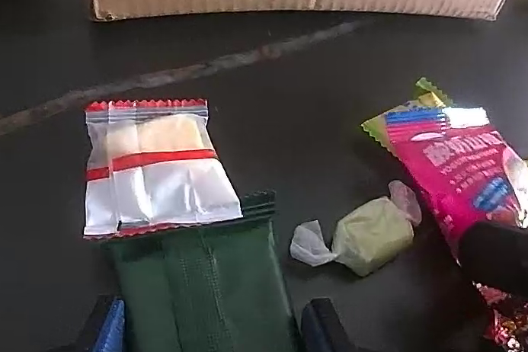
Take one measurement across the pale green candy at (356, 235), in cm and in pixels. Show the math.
Physical span: about 1.9 cm
Edge pixels: (346, 214), (373, 271)
Span in pixels = sqrt((373 - 346)^2 + (271 - 214)^2) = 63 px
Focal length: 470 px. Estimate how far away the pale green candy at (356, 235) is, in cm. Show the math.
Distance = focal length * physical span / span in pixels = 470 * 1.9 / 63 = 14.2 cm
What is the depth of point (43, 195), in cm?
14.6
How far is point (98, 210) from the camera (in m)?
0.129
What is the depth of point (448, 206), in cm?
13.5
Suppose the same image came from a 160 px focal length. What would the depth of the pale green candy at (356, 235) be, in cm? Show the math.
Distance = focal length * physical span / span in pixels = 160 * 1.9 / 63 = 4.8 cm
